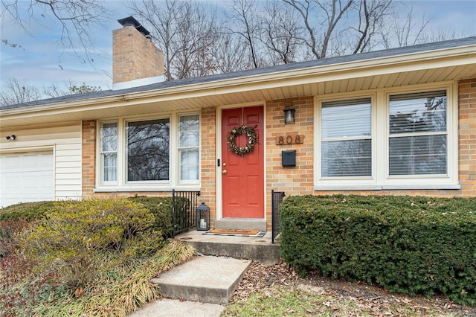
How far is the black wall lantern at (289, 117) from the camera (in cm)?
475.4
